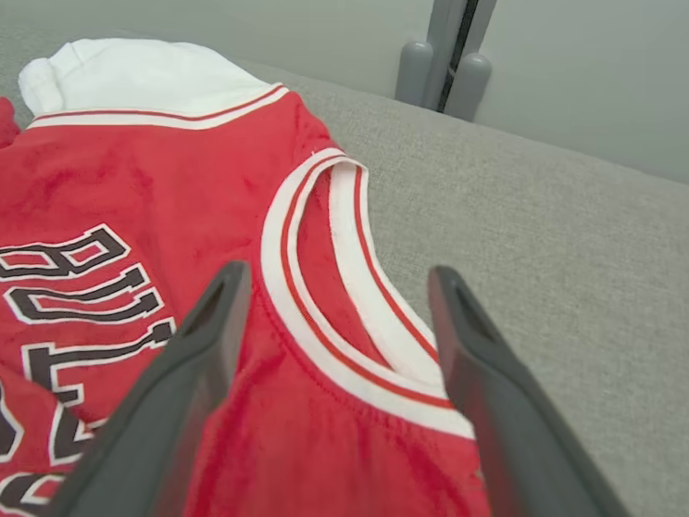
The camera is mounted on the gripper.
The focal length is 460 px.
The spot at pixel (268, 397) is it farther from camera than the spot at pixel (640, 84)? (Y/N)
N
Tell me the distance between the spot at pixel (557, 285) and the spot at pixel (664, 457). Use a full sentence.
The estimated distance from the spot at pixel (664, 457) to the spot at pixel (557, 285) is 8 centimeters.
the depth at the spot at pixel (177, 217)? Use a full sentence.
Looking through the camera, the spot at pixel (177, 217) is about 22 centimeters away.
When you look at this picture and think about how far things are from the camera, which would you say is nearer, the spot at pixel (52, 470) or the spot at pixel (664, 457)? Use a full sentence.
Of the spot at pixel (52, 470) and the spot at pixel (664, 457), the lower depth value goes to the spot at pixel (52, 470).
Is the spot at pixel (374, 465) more than 30 centimeters from where the picture was taken? (Y/N)
N
What's the camera's distance to the spot at pixel (557, 285)? Use a full sentence.
The distance from the camera to the spot at pixel (557, 285) comes out to 23 centimeters.
how far apart the spot at pixel (177, 217) and the spot at pixel (640, 84)
Use a full sentence.
The distance from the spot at pixel (177, 217) to the spot at pixel (640, 84) is 50 centimeters.
